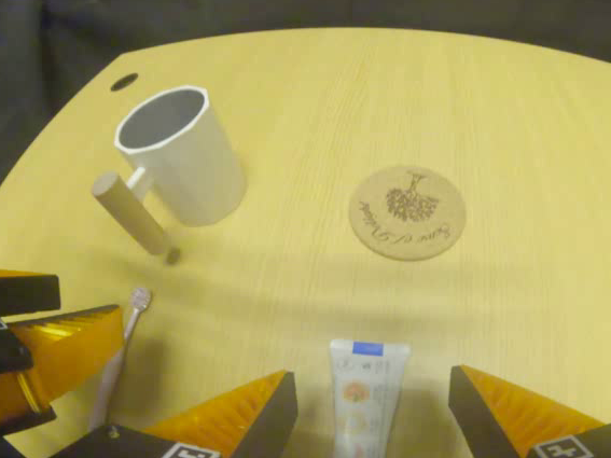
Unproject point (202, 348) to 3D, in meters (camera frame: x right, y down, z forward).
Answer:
(-0.079, 0.098, 0.234)

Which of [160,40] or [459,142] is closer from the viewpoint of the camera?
[459,142]

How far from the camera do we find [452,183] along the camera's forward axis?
0.279 m

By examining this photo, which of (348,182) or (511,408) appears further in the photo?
(348,182)

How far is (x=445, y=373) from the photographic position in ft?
0.642

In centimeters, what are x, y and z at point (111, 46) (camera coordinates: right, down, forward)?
(-52.1, -50.0, 65.8)

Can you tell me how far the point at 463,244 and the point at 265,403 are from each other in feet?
0.655

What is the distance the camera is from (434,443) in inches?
6.70

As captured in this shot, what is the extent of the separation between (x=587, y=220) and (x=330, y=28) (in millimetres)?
527

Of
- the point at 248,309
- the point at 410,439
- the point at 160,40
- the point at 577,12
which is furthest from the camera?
the point at 160,40

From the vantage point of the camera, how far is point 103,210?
331 mm

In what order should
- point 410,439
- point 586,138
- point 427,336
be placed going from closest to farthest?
1. point 410,439
2. point 427,336
3. point 586,138

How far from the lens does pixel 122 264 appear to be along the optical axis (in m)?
0.287

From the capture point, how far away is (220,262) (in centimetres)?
27.3

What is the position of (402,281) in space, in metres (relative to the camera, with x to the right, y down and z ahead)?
(0.069, 0.044, 0.239)

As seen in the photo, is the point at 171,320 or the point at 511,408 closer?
the point at 511,408

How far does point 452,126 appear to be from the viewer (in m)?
0.322

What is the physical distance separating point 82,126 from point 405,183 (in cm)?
50.8

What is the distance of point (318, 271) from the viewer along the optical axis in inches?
10.04

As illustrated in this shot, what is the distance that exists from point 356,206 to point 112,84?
1.832 feet

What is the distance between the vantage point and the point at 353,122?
34.6cm

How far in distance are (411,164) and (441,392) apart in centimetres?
22.1

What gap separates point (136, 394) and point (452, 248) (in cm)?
28.1
